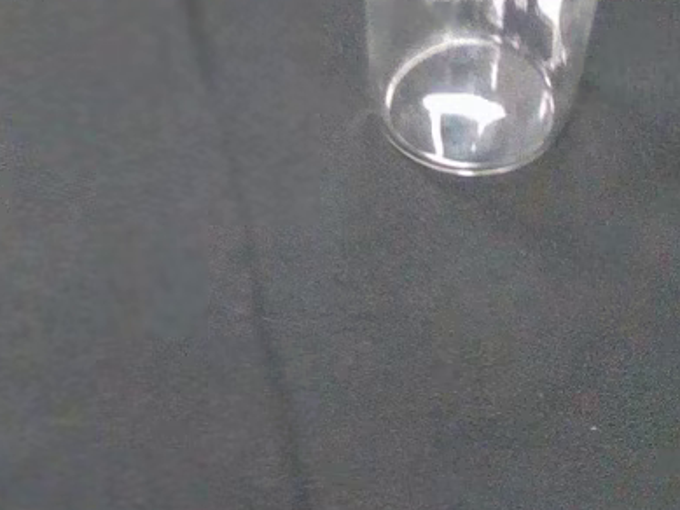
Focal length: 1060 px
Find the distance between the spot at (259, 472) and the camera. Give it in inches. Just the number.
12.3

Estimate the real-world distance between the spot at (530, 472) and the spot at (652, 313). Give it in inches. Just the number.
2.6

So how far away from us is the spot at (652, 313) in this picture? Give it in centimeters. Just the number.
33.1

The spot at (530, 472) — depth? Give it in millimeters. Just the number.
308

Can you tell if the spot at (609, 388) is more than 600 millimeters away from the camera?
nope

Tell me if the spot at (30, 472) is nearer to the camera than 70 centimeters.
yep

